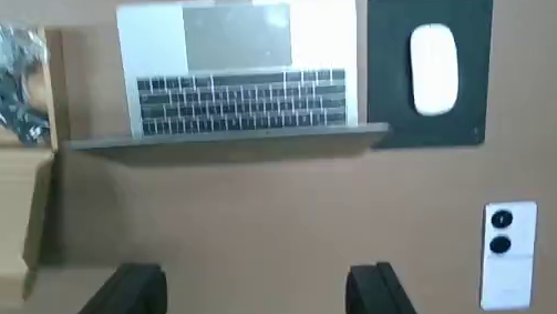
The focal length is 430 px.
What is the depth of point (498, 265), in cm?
62.8
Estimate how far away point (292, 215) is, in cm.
61.0
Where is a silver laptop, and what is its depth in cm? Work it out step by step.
Position in the image: (267, 62)
Endpoints: (124, 71), (356, 58)
Span in the image = √((356 − 124)² + (71 − 58)²) = 232 px
Real span ≈ 30.4 cm
Distance from the camera = focal length × real span ÷ span in the image = 430 × 30.4 ÷ 232 = 56.3 cm
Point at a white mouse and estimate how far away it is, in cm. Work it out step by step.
Position in the image: (432, 44)
Endpoints: (431, 25), (437, 114)
Span in the image = √((437 − 431)² + (114 − 25)²) = 89 px
Real span ≈ 11.6 cm
Distance from the camera = focal length × real span ÷ span in the image = 430 × 11.6 ÷ 89 = 56.0 cm
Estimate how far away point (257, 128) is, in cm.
58.2
